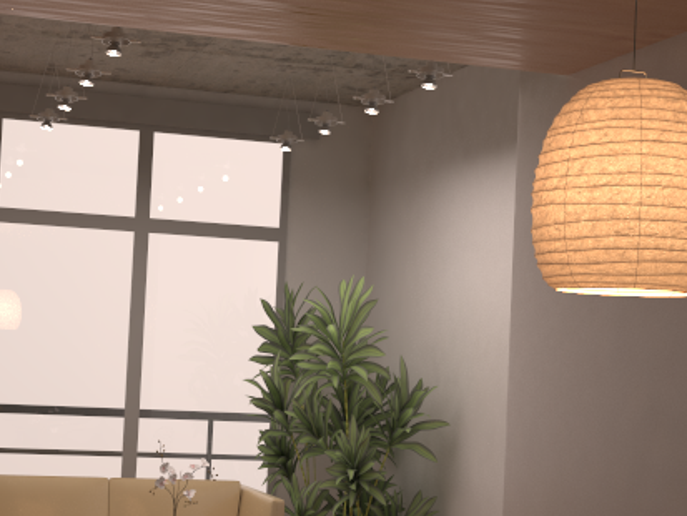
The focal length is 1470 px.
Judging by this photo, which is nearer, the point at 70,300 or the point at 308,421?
the point at 308,421

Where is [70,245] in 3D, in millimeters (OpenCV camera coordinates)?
(-1827, -83, 9752)

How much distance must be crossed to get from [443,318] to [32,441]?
9.38 ft

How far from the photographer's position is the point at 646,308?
5.33 m

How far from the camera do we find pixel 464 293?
8.72 m

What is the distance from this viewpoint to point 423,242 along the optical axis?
30.9 feet

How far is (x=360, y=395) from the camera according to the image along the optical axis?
363 inches

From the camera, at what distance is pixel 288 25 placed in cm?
535

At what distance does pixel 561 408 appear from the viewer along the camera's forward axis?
5902 mm

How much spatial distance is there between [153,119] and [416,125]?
5.87ft

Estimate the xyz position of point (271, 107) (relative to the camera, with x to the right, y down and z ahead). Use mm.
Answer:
(-502, -1050, 10254)

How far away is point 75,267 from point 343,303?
2116 mm

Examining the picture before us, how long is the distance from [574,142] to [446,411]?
234 inches

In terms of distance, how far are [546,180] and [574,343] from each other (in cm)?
283

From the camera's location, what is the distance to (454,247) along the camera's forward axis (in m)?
8.90

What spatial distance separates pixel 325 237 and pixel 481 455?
99.7 inches

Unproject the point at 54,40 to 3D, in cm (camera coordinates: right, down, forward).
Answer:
(-172, -129, 865)

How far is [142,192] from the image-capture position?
9919mm

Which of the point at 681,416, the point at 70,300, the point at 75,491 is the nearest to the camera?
the point at 681,416

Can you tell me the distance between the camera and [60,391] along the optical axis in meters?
9.68

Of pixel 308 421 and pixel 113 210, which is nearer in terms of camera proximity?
pixel 308 421

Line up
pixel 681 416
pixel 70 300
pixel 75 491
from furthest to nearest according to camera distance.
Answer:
pixel 70 300, pixel 75 491, pixel 681 416
